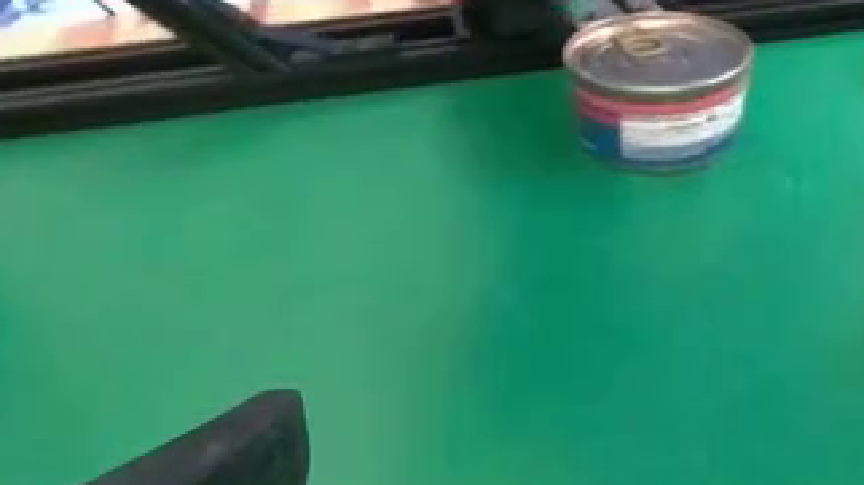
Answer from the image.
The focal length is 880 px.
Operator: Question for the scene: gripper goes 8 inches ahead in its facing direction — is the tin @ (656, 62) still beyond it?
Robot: yes
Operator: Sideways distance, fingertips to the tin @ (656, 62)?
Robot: The lateral shift required before the jaws line up with the tin @ (656, 62) is 1.7 inches to the right.
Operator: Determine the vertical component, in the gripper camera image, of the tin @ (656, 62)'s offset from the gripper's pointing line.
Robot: In the wrist view, the vertical jog that puts the tool tip in line with the tin @ (656, 62) is 0.3 inches up.
